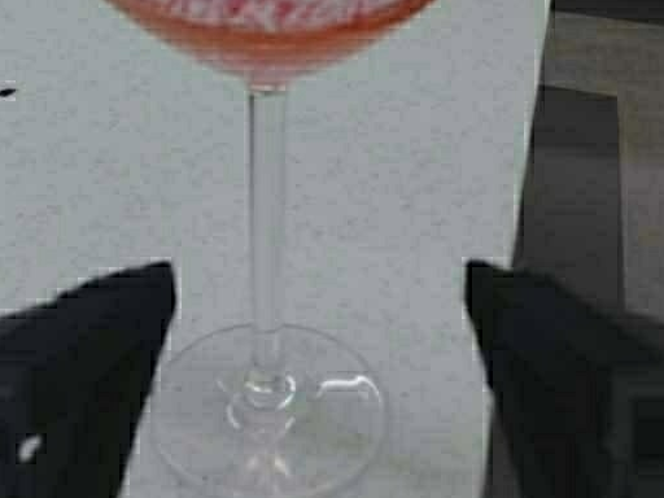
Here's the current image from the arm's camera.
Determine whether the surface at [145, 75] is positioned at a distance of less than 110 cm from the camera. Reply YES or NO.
YES
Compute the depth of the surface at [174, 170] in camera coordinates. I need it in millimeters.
365 mm
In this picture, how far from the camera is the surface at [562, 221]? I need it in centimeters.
188 cm
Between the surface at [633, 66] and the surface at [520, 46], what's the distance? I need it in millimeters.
2248 mm
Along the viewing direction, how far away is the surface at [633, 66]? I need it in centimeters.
256 cm
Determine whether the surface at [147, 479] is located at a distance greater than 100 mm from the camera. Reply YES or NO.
YES
